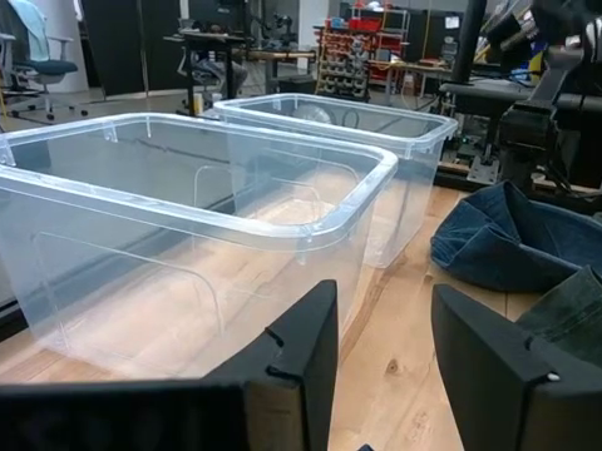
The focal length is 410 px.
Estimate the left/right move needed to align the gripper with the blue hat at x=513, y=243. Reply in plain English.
Looks like 14.1 cm to the right.
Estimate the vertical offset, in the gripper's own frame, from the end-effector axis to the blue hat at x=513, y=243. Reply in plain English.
Go 8.9 cm down.
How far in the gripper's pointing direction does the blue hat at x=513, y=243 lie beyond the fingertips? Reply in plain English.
Roughly 26.1 cm ahead of the tips.
